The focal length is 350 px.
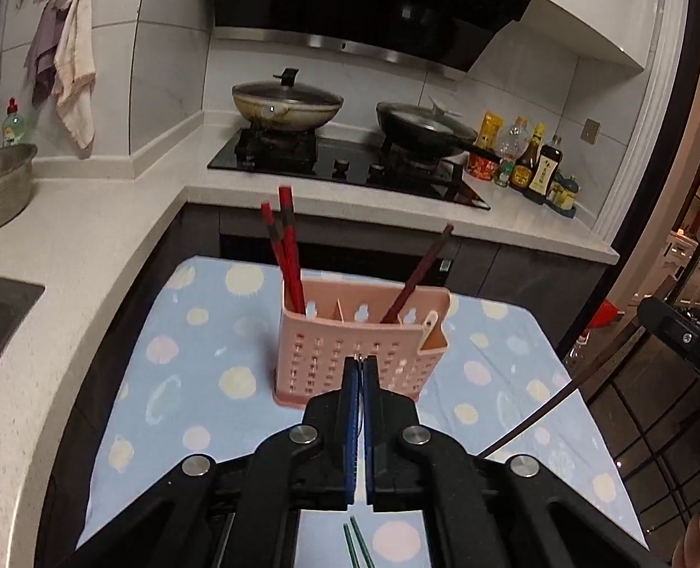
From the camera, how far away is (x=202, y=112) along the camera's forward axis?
1049mm

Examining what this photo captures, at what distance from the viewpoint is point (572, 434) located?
412 millimetres

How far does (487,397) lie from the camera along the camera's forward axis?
17.79 inches

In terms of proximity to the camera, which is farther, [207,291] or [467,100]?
[467,100]

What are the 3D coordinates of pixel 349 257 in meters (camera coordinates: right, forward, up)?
(-0.001, 0.842, 0.064)

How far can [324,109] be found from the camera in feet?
2.693

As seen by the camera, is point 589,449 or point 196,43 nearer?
point 589,449

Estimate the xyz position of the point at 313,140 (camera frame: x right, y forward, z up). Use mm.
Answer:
(-106, 940, 414)

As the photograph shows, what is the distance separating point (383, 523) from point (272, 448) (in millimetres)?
300

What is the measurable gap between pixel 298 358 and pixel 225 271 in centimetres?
26.2

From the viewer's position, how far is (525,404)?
1.475 ft

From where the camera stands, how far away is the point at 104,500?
225 millimetres

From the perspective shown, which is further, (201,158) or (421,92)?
(421,92)

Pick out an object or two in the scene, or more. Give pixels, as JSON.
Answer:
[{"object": "pink basket", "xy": [360, 355]}]

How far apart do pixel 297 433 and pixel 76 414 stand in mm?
404

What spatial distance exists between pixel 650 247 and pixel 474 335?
2.195 m

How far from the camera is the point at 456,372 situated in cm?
48.2

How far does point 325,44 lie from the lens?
37.21 inches
